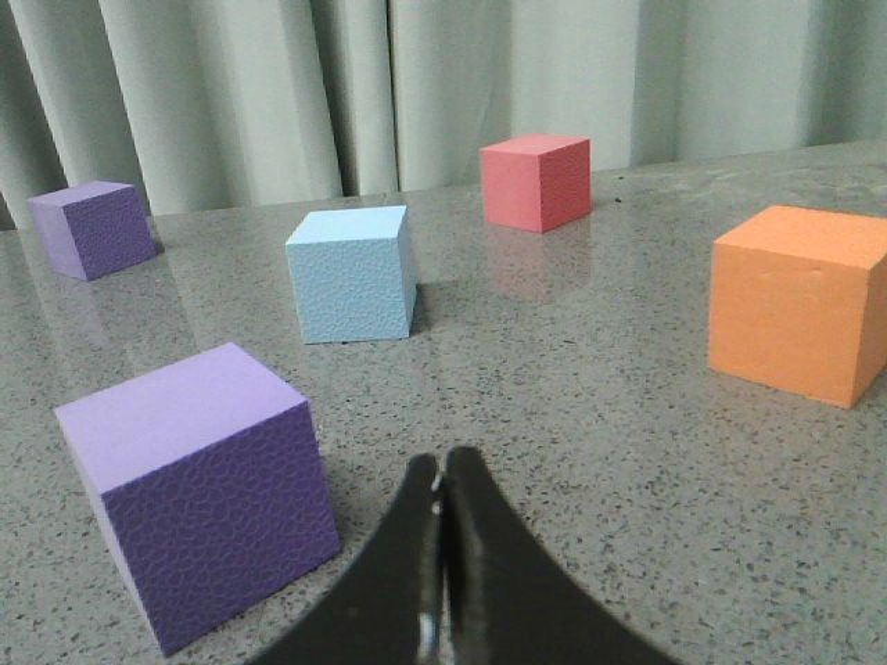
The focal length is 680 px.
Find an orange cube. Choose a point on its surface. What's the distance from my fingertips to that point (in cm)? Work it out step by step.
Where the fingertips would meet: pixel (456, 503), depth ≈ 11.7 cm
Orange cube: pixel (796, 301), depth ≈ 27.3 cm
Forward = object depth - fingertip depth = 27.3 - 11.7 = 15.6 cm
Right of the fingertips ≈ 13.9 cm
Down from the fingertips ≈ -3.8 cm
Straight-line distance = sqrt(forward^2 + right^2 + down^2) = sqrt(15.6^2 + 13.9^2 + (-3.8)^2) = 21.2 cm
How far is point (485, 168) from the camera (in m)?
0.537
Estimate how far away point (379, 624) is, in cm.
6.7
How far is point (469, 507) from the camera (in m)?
0.092
